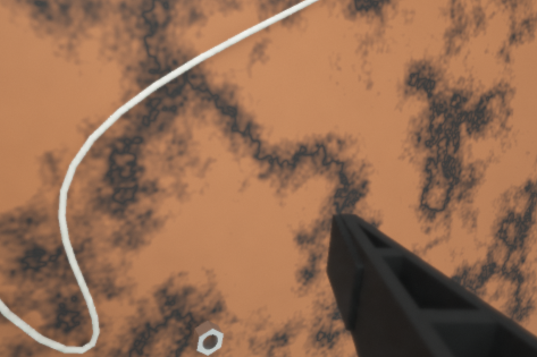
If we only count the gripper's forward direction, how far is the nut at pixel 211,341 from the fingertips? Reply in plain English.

The fingertips would come level with the nut at pixel 211,341 after a forward move of 10.8 centimeters.

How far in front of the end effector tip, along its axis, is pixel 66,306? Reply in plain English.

The axial distance from the jaws to pixel 66,306 is 8.5 centimeters.

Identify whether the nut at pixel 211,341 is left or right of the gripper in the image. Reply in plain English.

In the photo, the nut at pixel 211,341 is found to the right of the gripper.

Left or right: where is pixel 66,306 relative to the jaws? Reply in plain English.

Relative to my fingers, pixel 66,306 is on my left.

